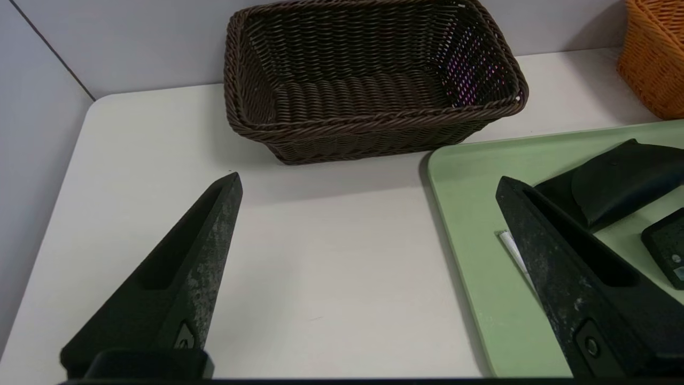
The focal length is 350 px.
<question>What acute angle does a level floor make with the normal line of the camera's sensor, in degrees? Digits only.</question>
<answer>58</answer>
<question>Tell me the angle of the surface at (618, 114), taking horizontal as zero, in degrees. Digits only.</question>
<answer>0</answer>
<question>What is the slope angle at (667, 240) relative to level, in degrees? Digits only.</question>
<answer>88</answer>
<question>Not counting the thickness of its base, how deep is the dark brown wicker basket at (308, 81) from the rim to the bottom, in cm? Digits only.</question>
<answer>9</answer>
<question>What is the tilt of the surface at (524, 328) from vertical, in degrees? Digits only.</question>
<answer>89</answer>
